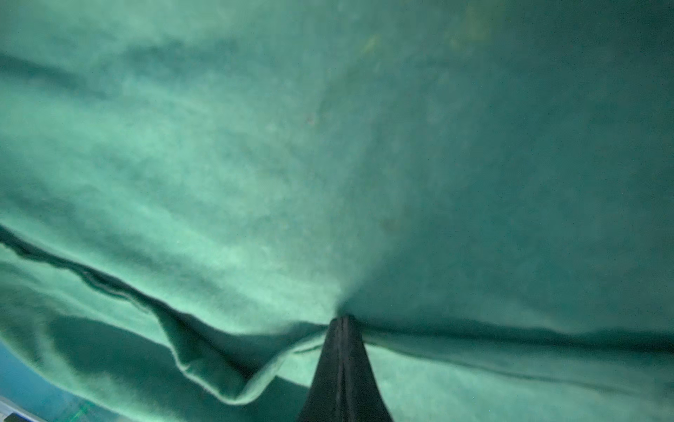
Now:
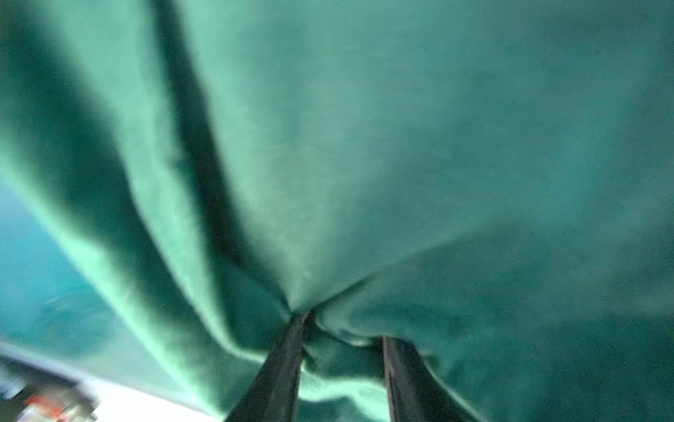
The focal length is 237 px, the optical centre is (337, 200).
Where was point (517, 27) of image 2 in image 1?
out of view
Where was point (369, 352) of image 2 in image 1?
out of view
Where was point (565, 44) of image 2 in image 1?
out of view
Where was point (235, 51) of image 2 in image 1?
out of view
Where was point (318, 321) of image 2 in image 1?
out of view
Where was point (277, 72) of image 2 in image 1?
out of view
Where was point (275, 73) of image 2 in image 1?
out of view
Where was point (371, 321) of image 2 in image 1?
out of view
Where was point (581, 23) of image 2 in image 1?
out of view
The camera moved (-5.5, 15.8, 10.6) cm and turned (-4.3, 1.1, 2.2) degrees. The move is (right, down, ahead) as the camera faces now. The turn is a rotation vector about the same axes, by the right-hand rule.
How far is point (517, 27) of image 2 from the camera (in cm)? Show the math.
Same point in image 1: out of view, so can't triangulate
Depth by eye ≈ 5.2 cm
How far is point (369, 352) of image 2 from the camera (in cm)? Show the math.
Same point in image 1: out of view, so can't triangulate
Depth by eye ≈ 9.6 cm
